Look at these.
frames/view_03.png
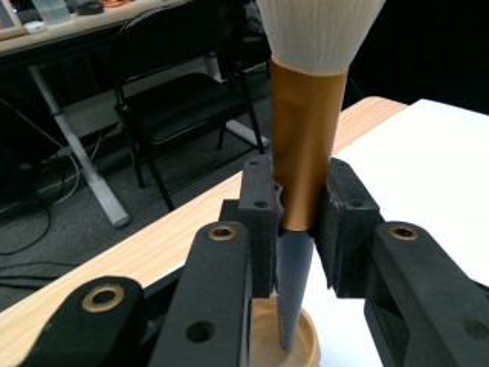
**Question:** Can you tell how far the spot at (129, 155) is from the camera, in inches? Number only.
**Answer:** 70.9

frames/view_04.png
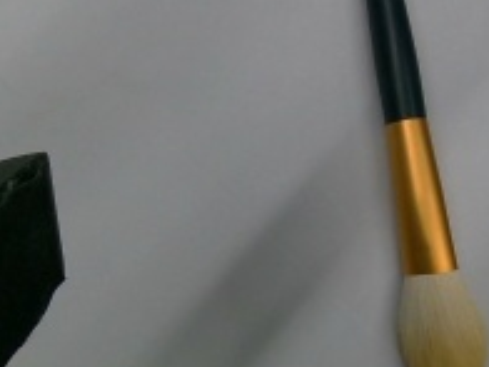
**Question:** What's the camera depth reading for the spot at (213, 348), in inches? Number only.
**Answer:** 6.4

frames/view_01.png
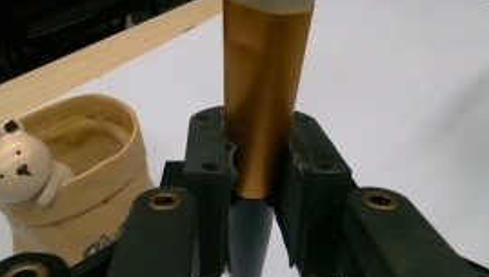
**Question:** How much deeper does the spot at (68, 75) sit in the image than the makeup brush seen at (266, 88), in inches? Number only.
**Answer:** 12.9

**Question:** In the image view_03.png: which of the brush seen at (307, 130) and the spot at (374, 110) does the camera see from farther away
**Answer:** spot at (374, 110)

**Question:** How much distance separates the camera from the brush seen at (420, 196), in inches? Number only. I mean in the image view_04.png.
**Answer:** 6.2

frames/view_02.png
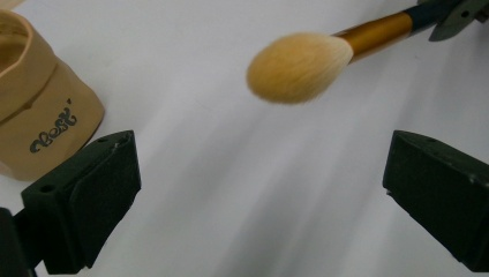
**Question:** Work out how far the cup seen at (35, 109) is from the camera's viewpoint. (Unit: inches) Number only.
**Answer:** 5.7

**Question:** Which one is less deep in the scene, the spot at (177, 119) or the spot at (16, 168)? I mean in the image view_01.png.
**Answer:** spot at (16, 168)

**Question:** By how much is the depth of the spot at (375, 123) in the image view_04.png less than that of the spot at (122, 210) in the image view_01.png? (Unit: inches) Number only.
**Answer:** 1.0

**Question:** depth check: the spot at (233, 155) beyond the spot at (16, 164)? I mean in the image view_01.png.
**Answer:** no

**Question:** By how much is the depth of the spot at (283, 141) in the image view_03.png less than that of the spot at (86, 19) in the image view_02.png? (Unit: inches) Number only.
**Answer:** 6.5

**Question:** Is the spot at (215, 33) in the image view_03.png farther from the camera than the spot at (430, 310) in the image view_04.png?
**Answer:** yes

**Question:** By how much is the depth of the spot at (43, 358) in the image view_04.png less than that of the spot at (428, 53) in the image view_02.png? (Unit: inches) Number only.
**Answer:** 2.2

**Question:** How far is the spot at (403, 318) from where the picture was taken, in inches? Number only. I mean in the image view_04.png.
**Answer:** 6.4

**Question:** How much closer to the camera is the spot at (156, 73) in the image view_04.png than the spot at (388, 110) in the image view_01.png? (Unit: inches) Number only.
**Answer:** 6.1

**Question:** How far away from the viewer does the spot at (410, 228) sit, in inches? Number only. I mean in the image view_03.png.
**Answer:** 2.9

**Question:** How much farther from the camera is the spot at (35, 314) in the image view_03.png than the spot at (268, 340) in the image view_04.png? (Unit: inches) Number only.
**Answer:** 7.7

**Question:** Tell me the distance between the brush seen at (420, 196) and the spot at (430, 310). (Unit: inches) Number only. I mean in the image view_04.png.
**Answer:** 1.3

